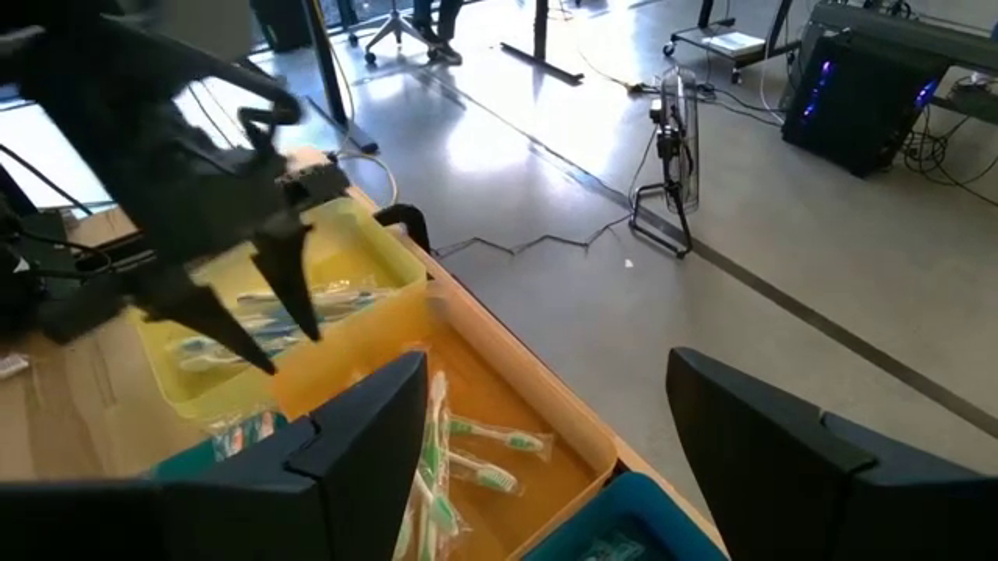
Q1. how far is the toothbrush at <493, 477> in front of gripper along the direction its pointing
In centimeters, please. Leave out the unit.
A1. 23.4

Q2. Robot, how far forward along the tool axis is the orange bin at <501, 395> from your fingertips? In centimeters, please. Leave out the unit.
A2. 31.3

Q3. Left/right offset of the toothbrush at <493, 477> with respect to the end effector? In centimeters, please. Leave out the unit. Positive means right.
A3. -2.4

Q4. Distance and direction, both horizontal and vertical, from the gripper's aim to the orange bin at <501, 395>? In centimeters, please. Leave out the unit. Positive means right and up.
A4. [-1.8, -21.3]

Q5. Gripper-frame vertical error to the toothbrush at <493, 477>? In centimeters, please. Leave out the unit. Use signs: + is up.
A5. -24.1

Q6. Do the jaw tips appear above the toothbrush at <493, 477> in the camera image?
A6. yes

